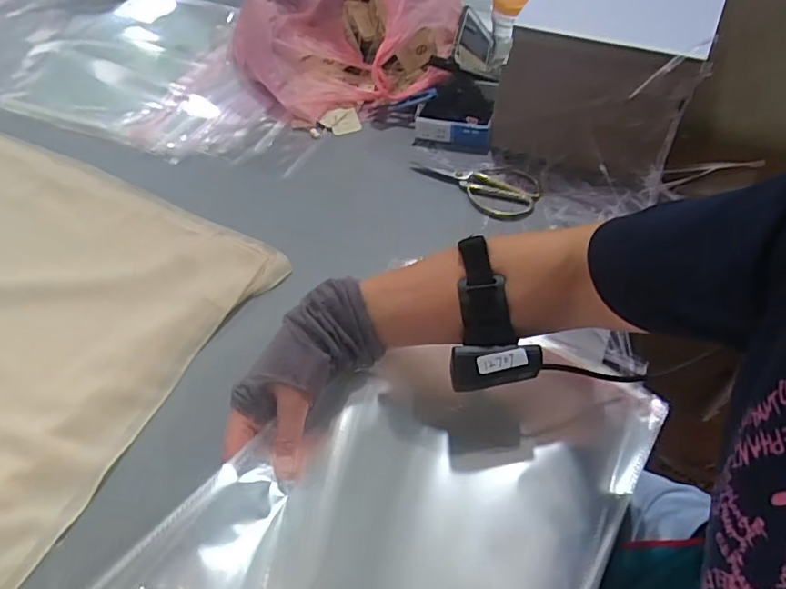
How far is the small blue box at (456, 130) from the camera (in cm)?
74.4
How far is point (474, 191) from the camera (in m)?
0.693
